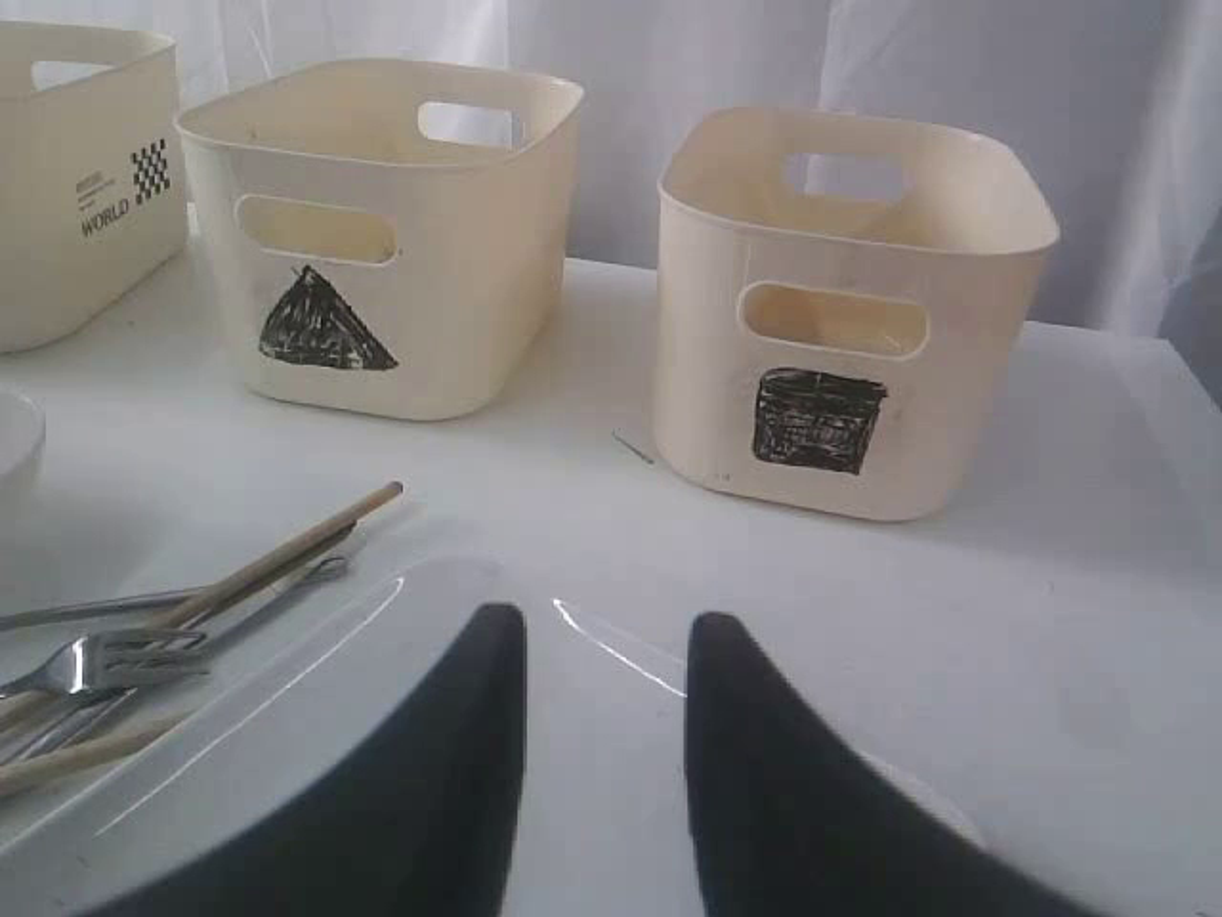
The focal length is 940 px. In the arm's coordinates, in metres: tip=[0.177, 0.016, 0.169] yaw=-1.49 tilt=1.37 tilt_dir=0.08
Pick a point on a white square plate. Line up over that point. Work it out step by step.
White square plate: pixel (287, 688)
Spot straight below the gripper: below the picture
Offset right in the picture ≈ -0.105 m
Offset up in the picture ≈ 0.146 m
Picture right, in the arm's axes = (cos(yaw), sin(yaw)) = (cos(-1.49), sin(-1.49)) = (0.081, -0.997)
Picture up, in the arm's axes = (-sin(yaw), cos(yaw)) = (0.997, 0.081)
Move = offset right × picture right + offset up × picture up = -0.105 × (0.081, -0.997) + 0.146 × (0.997, 0.081) = (0.137, 0.117) m
Goal = tip + move = (0.177, 0.016) + (0.137, 0.117) = (0.314, 0.133) m
Length of the move = √(0.137² + 0.117²) = 0.180 m
Lined up before moving (within 0.02 m)? 0.180 ≥ 0.02, so no
